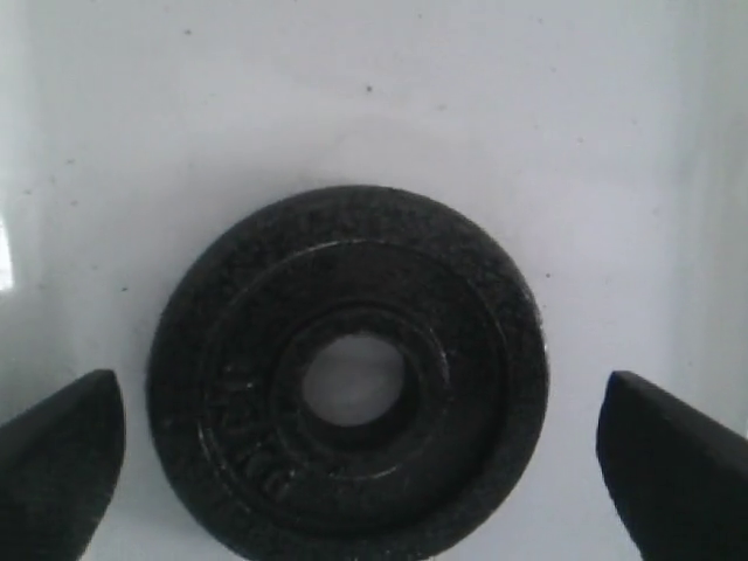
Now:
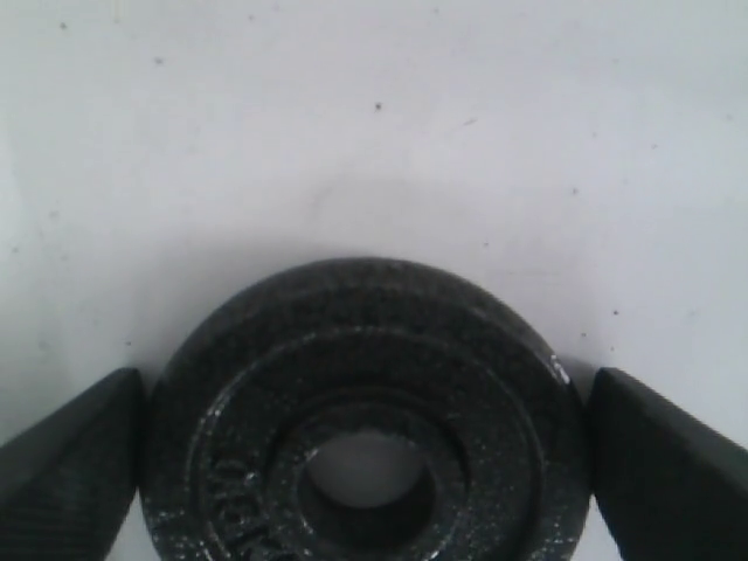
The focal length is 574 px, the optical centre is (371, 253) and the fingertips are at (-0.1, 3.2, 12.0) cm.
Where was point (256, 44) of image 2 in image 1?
[272, 29]
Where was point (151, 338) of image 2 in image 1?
[150, 278]
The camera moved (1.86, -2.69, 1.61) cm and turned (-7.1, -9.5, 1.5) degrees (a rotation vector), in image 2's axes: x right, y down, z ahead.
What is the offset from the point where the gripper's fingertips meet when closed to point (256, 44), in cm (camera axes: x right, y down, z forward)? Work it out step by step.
In image 1: (272, 29)
Lens distortion: small
Corrected for the turn = (272, 29) rotated by (7.1, 9.5, -1.5) degrees = (358, -52)
Disparity in x = 358 - 256 = 102 px
Pixels from centre = 358 - 371 = -13 px
Depth = (focal length * move right - pixels from centre * move ahead) / disparity = (574 * 1.86 - (-13) * 1.61) / 102 = (1067.64 - (-20.93)) / 102 = 1088.57 / 102 = 10.7 cm
Right of the camera = (x - centre x) * depth / focal length = (256 - 371) * 10.7 / 574 = -2.1 cm
Down from the camera = (y - centre y) * depth / focal length = (44 - 253) * 10.7 / 574 = -3.9 cm
Offset = (right, down, depth) - fingertips = (-2.1, -3.9, 10.7) - (-0.1, 3.2, 12.0) = (-2.0, -7.1, -1.3) cm
If I closed now, would that point be between the fingertips? no
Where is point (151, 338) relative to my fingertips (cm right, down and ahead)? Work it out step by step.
In image 1: (150, 278)
Lens distortion: small
Corrected for the turn = (150, 278) rotated by (7.1, 9.5, -1.5) degrees = (253, 211)
Disparity in y = 211 - 338 = -127 px
Pixels from centre = 211 - 253 = -42 px
Depth = (focal length * move down - pixels from centre * move ahead) / disparity = (574 * (-2.69) - (-42) * 1.61) / (-127) = (-1544.06 - (-67.62)) / (-127) = -1476.44 / (-127) = 11.6 cm
Right of the camera = (x - centre x) * depth / focal length = (151 - 371) * 11.6 / 574 = -4.4 cm
Down from the camera = (y - centre y) * depth / focal length = (338 - 253) * 11.6 / 574 = 1.7 cm
Offset = (right, down, depth) - fingertips = (-4.4, 1.7, 11.6) - (-0.1, 3.2, 12.0) = (-4.3, -1.5, -0.4) cm
If I closed now, would that point be between the fingertips? maybe
